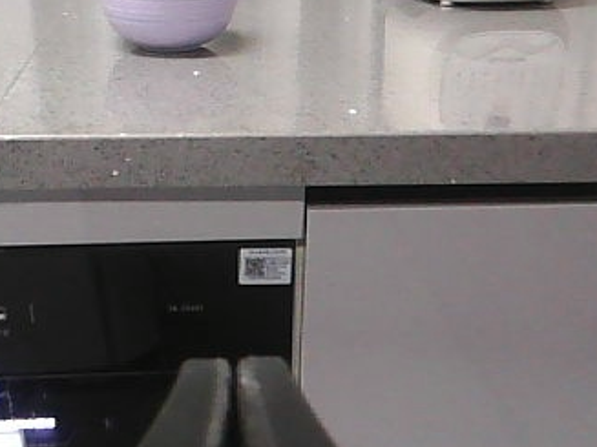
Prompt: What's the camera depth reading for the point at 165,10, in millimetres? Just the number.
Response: 775

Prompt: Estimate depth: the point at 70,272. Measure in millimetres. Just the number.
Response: 654

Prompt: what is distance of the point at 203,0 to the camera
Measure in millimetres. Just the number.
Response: 779

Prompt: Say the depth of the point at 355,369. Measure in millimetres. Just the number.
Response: 716

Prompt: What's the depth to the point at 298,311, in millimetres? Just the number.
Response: 692

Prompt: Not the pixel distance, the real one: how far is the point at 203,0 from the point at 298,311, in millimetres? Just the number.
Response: 286

